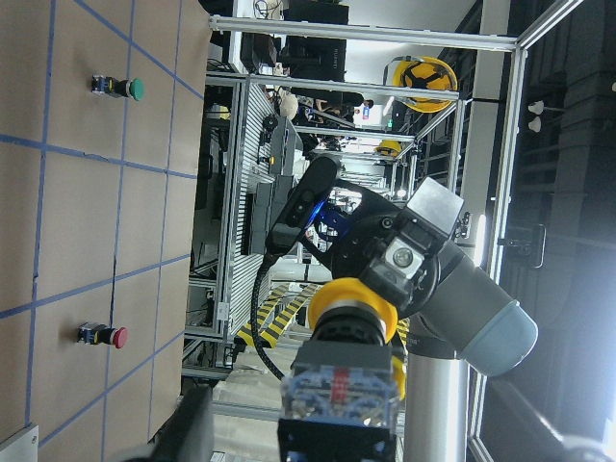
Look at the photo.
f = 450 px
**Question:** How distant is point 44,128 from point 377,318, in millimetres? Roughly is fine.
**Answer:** 626 mm

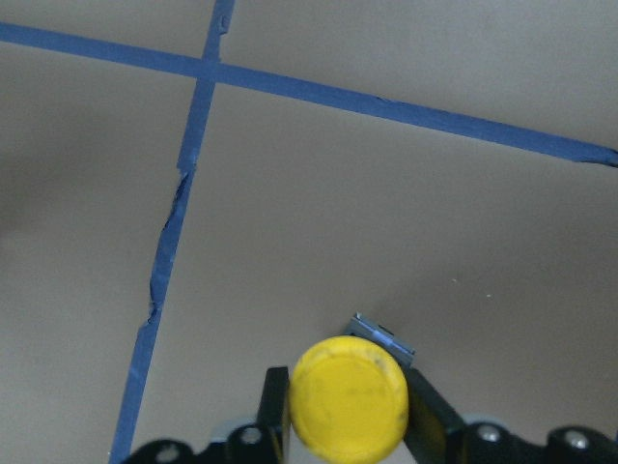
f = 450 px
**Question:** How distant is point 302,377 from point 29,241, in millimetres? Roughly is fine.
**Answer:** 174 mm

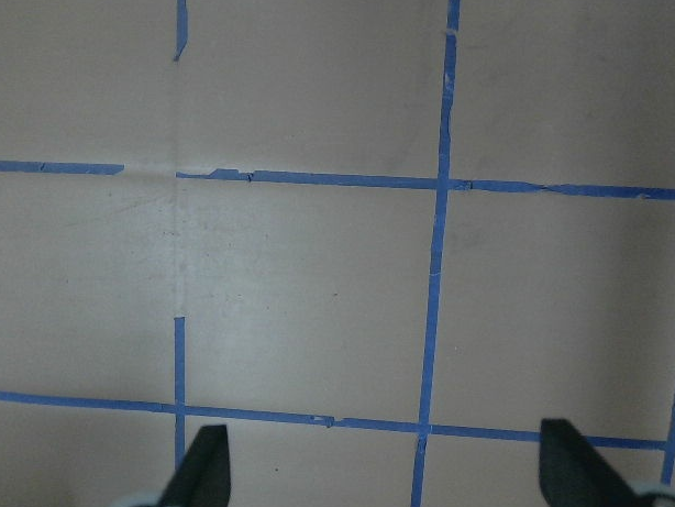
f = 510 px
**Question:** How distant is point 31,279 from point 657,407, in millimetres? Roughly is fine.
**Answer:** 626 mm

